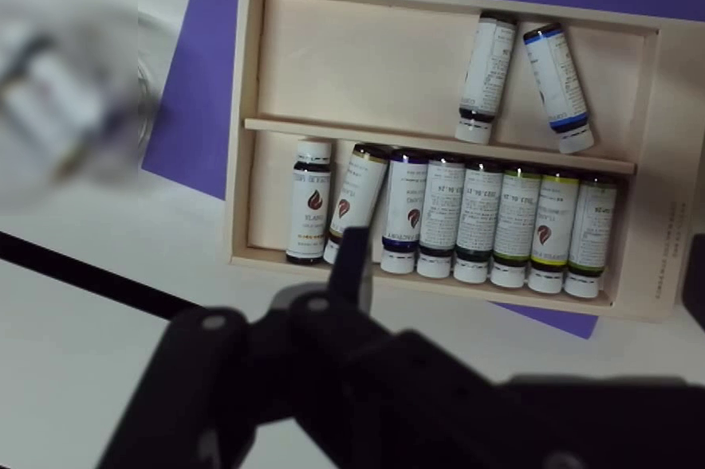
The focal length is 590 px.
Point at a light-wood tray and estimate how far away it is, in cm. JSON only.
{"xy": [350, 49], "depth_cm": 37.7}
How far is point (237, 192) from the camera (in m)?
0.377
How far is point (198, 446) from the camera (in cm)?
8.0
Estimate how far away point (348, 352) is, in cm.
9.8
